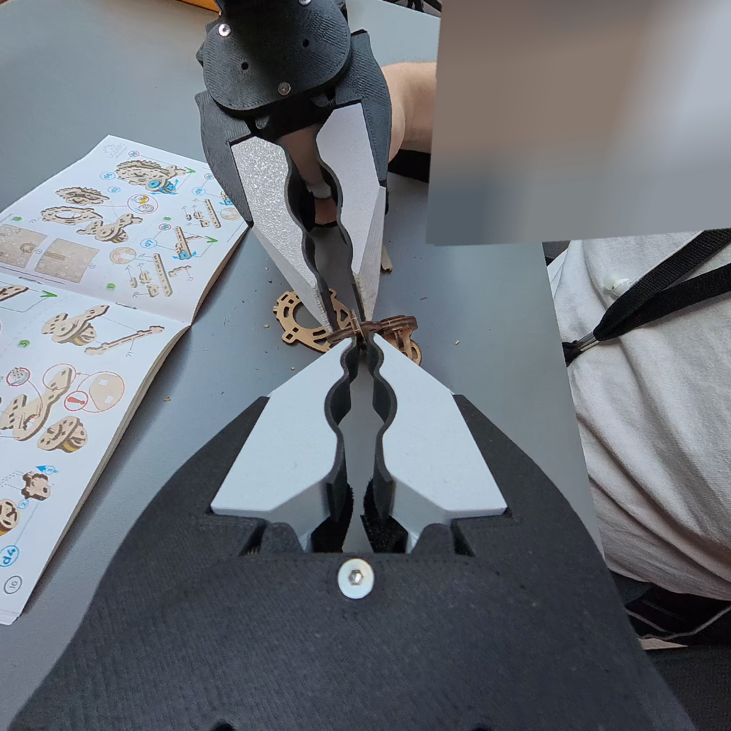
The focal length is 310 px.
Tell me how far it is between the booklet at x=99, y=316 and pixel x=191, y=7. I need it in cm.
~46.9 centimetres

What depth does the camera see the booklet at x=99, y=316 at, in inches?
~7.1 inches

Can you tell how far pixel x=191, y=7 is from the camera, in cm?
~38.3 centimetres

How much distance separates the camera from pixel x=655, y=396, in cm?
~19.3 centimetres

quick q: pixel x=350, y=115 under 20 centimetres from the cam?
Yes

